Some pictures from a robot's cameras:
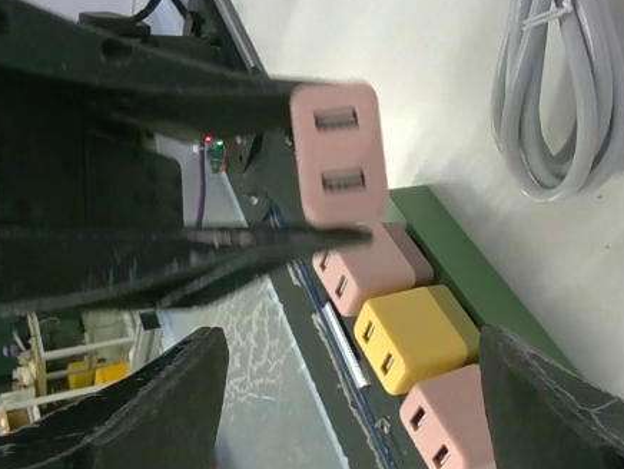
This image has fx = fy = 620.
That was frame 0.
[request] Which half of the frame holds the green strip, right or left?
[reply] right
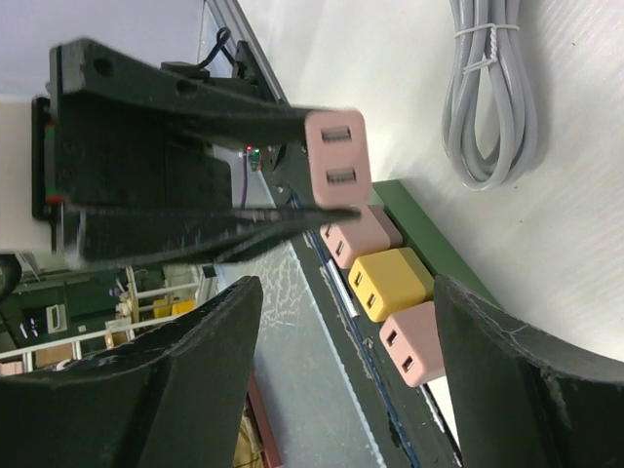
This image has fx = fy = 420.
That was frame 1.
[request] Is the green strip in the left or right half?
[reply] right
